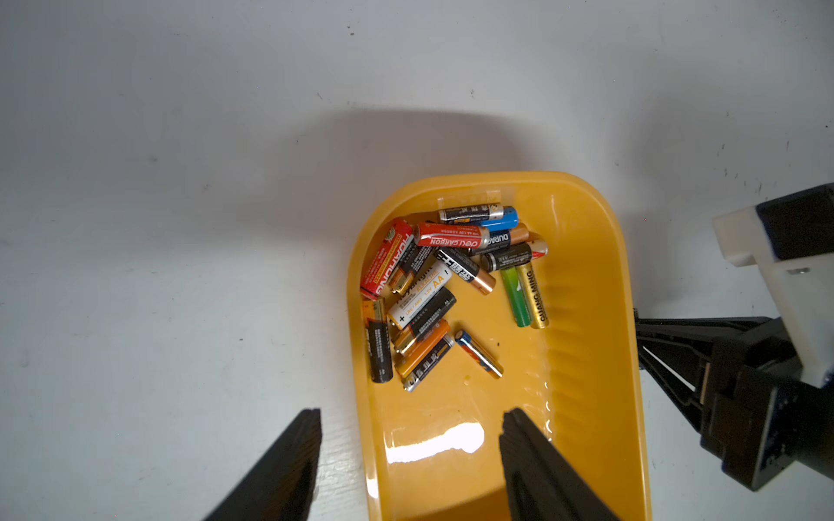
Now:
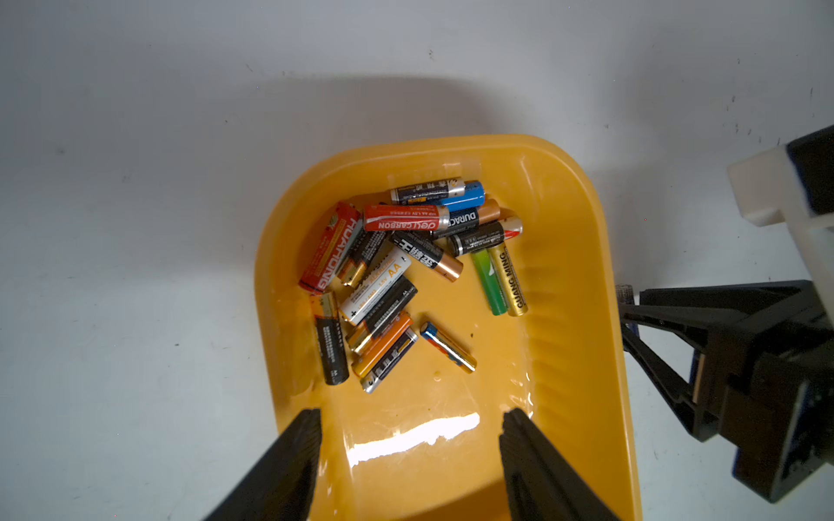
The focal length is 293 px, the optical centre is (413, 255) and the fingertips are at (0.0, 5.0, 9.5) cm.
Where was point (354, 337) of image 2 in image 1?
[399, 340]
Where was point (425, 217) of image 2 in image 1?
[469, 236]
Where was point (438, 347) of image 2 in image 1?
[471, 353]
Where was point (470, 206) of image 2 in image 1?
[504, 228]
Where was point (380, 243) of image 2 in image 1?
[426, 257]
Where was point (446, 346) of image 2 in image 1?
[478, 352]
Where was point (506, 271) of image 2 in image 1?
[532, 288]
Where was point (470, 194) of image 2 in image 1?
[506, 218]
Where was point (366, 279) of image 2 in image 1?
[413, 288]
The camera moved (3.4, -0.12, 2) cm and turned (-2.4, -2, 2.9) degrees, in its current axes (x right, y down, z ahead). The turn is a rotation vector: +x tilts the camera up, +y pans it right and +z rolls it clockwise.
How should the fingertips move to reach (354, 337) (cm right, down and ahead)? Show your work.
In image 1: (399, 340)
Lens distortion: small
Without the rotation = (399, 340) rotated by (2.4, 2, -2.9) degrees = (413, 327)
Disparity in x = 413 - 354 = 59 px
Pixels from centre = 413 - 413 = 0 px
Depth = (focal length × move right - pixels from centre × move ahead) / disparity = (293 × 3.4 - 0 × 2) / 59 = (996.2 - 0) / 59 = 996.2 / 59 = 16.9 cm
Right of the camera ≈ -3.4 cm
Down from the camera ≈ 4.4 cm
From the fingertips = (right, down, depth) - fingertips = (-3.4, 4.4, 16.9) - (0.0, 5.0, 9.5) = (-3.4, -0.6, 7.4) cm
Is that point where the fingertips would close? no
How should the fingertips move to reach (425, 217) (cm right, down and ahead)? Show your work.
In image 1: (469, 236)
Lens distortion: small
Without the rotation = (469, 236) rotated by (2.4, 2, -2.9) degrees = (479, 220)
Disparity in x = 479 - 425 = 54 px
Pixels from centre = 479 - 413 = 66 px
Depth = (focal length × move right - pixels from centre × move ahead) / disparity = (293 × 3.4 - 66 × 2) / 54 = (996.2 - 132) / 54 = 864.2 / 54 = 16.0 cm
Right of the camera = (x - centre x) × depth / focal length = (425 - 413) × 16.0 / 293 = 0.7 cm
Down from the camera = (y - centre y) × depth / focal length = (217 - 255) × 16.0 / 293 = -2.1 cm
From the fingertips = (right, down, depth) - fingertips = (0.7, -2.1, 16.0) - (0.0, 5.0, 9.5) = (0.7, -7.1, 6.5) cm
Is that point where the fingertips would close? no
